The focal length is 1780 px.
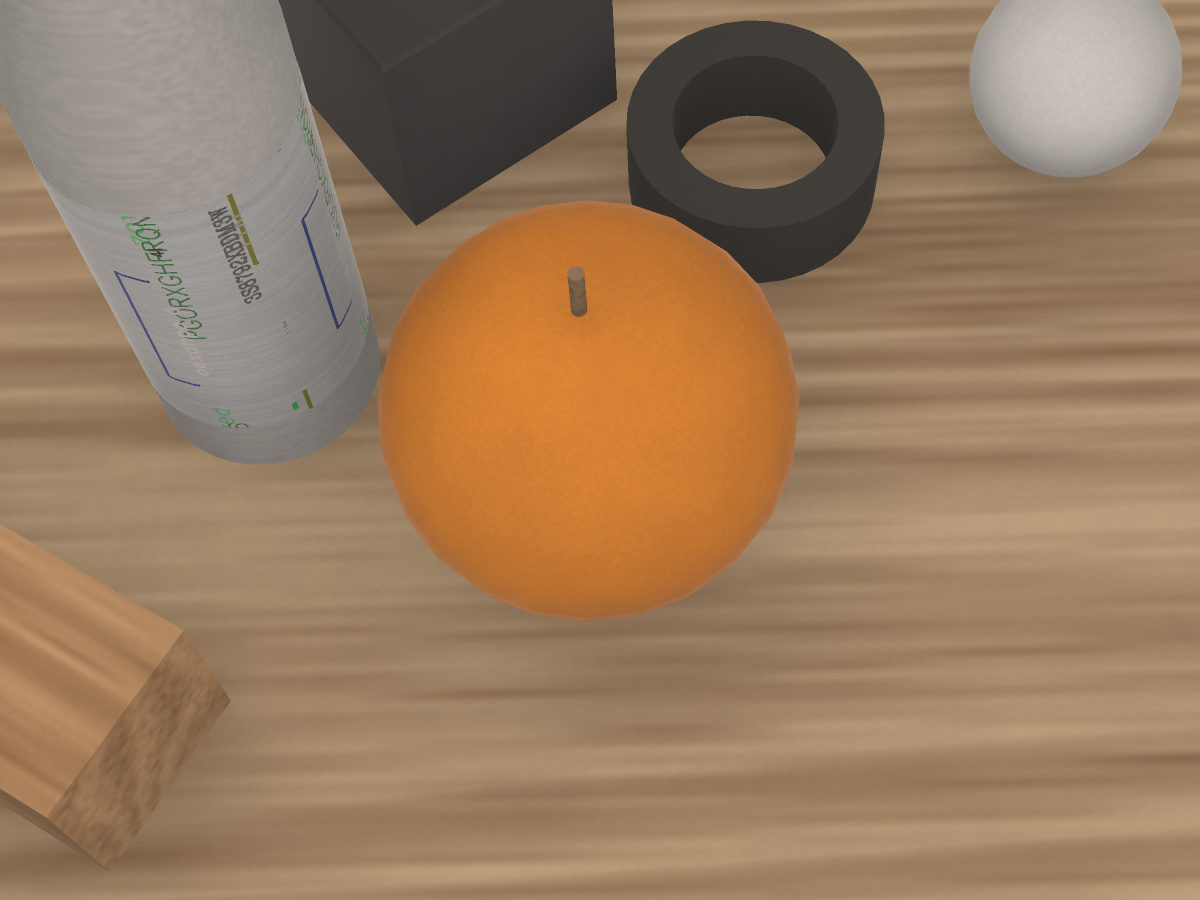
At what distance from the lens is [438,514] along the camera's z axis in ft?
0.918

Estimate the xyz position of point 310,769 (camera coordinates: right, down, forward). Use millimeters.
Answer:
(-50, 55, 307)

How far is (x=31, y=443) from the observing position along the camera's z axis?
338mm

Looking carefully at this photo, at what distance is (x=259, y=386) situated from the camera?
309 mm

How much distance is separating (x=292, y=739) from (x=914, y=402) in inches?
5.12

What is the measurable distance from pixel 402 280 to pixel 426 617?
72 millimetres

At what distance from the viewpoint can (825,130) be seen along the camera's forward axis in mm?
356

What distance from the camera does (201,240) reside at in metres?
0.269

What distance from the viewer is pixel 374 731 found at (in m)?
0.310

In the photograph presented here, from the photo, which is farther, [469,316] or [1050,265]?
[1050,265]

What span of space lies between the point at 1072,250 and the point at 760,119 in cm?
6.9

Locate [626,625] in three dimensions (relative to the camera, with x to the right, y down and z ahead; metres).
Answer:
(0.005, 0.031, 0.317)

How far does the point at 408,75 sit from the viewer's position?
320 millimetres

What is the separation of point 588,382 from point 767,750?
79 millimetres

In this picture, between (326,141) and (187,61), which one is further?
(326,141)

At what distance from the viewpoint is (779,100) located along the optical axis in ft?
1.184
